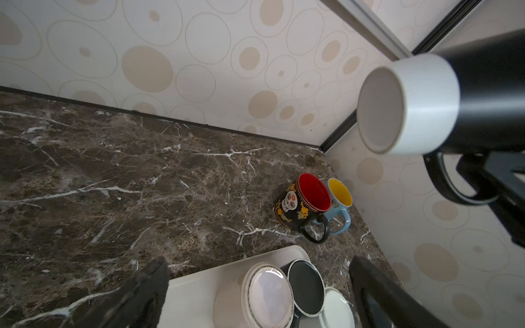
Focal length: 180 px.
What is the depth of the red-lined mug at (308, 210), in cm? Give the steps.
True size ≈ 13.4 cm
Edges: (292, 229), (328, 190)
Size in pixels = √((328 − 292)² + (229 − 190)²) = 53 px
Distance from the camera = focal length × true size / size in pixels = 180 × 13.4 / 53 = 45.5 cm
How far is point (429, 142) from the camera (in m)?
0.131
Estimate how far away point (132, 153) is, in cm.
39.7
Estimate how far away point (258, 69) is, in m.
0.524
